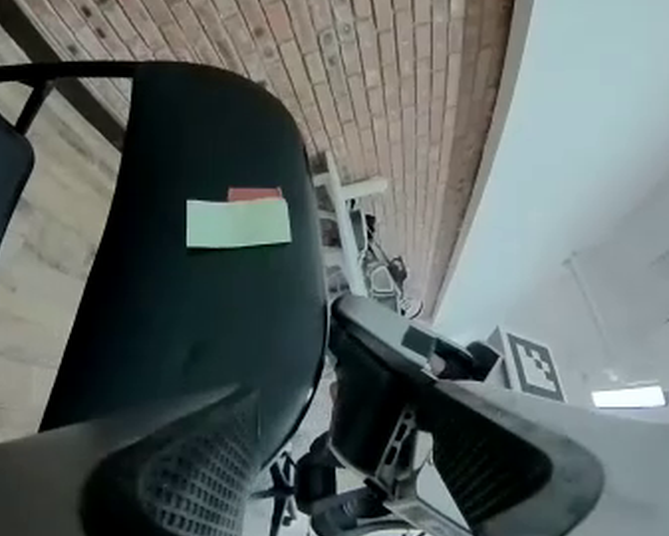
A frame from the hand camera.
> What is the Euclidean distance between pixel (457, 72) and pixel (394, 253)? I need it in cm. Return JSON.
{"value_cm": 135.8}
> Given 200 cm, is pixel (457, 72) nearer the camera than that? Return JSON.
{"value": true}
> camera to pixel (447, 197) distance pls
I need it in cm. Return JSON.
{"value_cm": 156.3}
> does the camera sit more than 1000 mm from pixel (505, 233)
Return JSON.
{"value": true}
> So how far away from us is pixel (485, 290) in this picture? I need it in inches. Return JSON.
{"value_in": 116.0}
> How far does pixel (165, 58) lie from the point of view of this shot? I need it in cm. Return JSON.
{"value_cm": 68.0}
